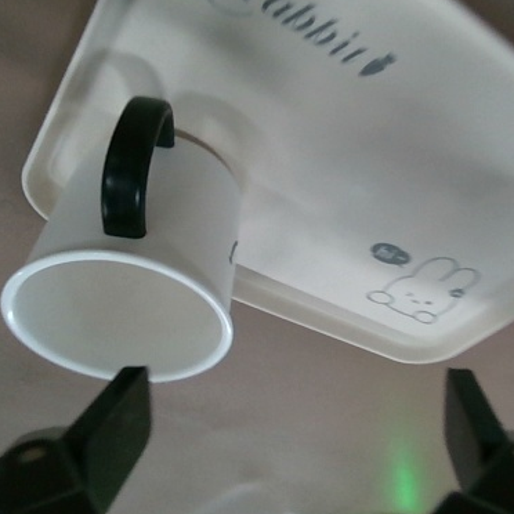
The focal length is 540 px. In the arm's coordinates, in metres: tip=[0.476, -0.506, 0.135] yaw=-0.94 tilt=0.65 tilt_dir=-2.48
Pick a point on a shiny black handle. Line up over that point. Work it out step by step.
Shiny black handle: pixel (143, 129)
Where the gripper would land: (300, 136)
Offset right in the image ≈ -0.058 m
Offset up in the image ≈ 0.040 m
Image right, in the arm's axes = (cos(yaw), sin(yaw)) = (cos(-0.94), sin(-0.94)) = (0.590, -0.808)
Image up, in the arm's axes = (-sin(yaw), cos(yaw)) = (0.808, 0.590)
Move = offset right · image right + offset up · image up = -0.058 · (0.590, -0.808) + 0.040 · (0.808, 0.590) = (-0.002, 0.070) m
Target = tip + move = (0.476, -0.506) + (-0.002, 0.070) = (0.474, -0.436) m
Distance to move = √((-0.002)² + 0.070²) = 0.070 m
Lined up already (within 0.02 m)? 0.070 ≥ 0.02, so no
